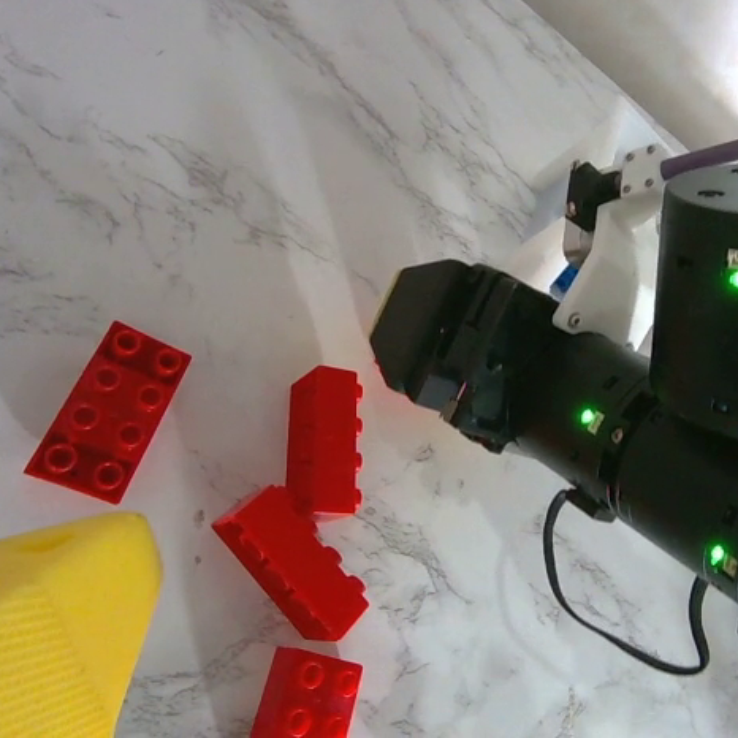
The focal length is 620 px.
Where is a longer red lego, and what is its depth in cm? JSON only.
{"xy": [95, 441], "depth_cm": 21.9}
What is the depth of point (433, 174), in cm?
39.9
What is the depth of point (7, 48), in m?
0.263
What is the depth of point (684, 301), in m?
0.158
